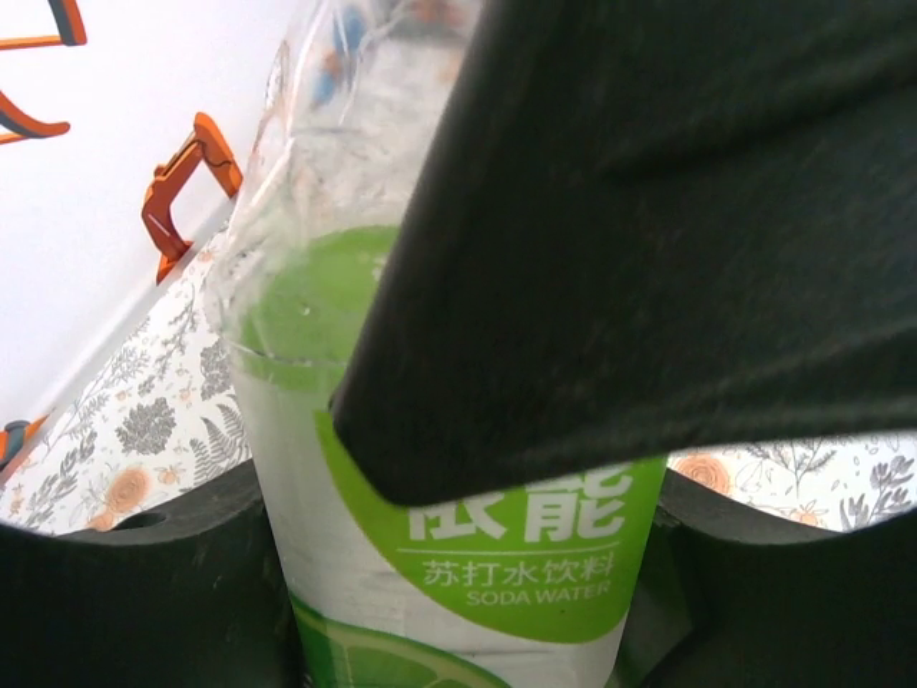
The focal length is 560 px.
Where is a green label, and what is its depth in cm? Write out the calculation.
Pixel: (536, 562)
Edge pixels: (353, 515), (640, 555)
Size in the image = sqrt((640 - 353)^2 + (555 - 515)^2) = 290 px
Physical size: about 3.9 cm
Distance = focal length * physical size / size in the image = 560 * 3.9 / 290 = 7.5 cm
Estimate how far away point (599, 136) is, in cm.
3.7
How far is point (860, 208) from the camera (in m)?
0.04
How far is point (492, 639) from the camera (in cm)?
7.7
